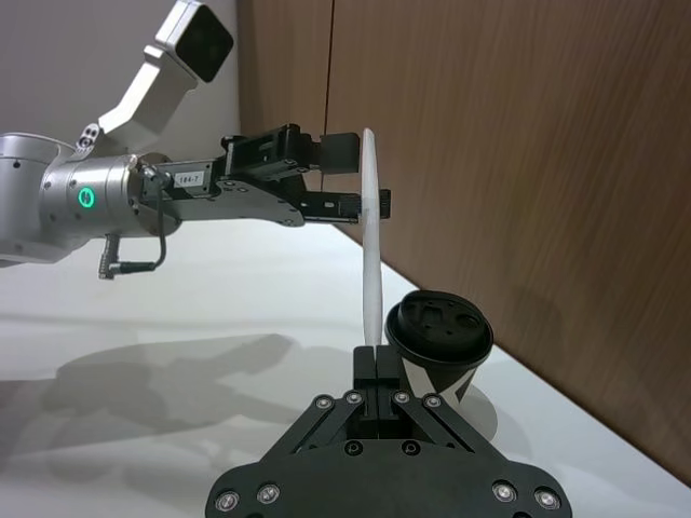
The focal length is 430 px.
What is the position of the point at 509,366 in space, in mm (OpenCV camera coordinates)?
(178, 118, 467)

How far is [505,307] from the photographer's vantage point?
18.64 inches

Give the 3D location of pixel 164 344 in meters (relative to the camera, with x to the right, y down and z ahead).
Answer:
(-0.198, 0.092, 0.456)

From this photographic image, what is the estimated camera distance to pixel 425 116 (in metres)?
0.504

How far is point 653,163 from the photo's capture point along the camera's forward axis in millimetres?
324

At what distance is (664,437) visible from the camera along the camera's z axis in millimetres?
364

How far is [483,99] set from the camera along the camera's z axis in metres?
0.434

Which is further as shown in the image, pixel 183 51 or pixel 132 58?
pixel 132 58

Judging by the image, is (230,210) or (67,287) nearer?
(230,210)

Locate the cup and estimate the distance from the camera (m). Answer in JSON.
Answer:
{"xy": [437, 336], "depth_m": 0.334}

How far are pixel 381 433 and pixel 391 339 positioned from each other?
20.9 centimetres

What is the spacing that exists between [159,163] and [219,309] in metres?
0.265

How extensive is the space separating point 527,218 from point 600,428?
213 mm

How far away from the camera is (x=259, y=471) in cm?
10.5

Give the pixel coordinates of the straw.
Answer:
(369, 236)

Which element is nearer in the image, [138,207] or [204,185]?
[204,185]

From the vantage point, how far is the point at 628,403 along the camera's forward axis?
0.383 meters

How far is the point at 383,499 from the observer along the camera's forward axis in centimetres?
9.6

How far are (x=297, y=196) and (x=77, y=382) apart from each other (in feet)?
1.017
